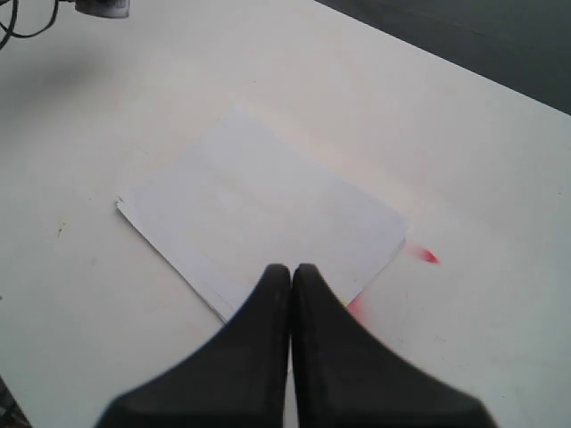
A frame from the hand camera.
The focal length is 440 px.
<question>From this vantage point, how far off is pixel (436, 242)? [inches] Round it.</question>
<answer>20 inches</answer>
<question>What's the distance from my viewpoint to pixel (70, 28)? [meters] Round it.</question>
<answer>0.83 meters</answer>
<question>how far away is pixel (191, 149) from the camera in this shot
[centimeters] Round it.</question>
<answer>63 centimeters</answer>
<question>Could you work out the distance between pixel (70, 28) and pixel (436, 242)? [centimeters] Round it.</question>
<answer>76 centimeters</answer>
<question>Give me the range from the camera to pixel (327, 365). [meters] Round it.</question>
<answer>0.07 meters</answer>
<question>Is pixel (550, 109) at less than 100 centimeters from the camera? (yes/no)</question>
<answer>Yes</answer>
